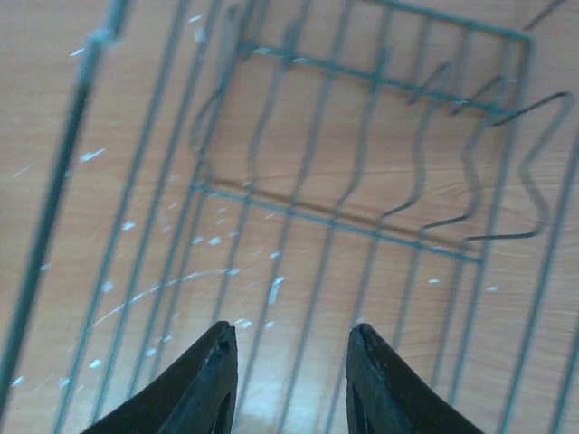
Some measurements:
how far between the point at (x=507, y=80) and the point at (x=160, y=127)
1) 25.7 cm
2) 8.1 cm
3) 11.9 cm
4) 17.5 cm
1
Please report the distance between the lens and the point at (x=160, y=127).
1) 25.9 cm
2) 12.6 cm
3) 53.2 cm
1
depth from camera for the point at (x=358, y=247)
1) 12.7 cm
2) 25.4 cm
2
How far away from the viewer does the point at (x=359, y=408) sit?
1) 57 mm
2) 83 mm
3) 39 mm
2
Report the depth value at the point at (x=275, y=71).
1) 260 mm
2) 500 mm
1
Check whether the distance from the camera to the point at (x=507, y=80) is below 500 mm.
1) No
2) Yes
2
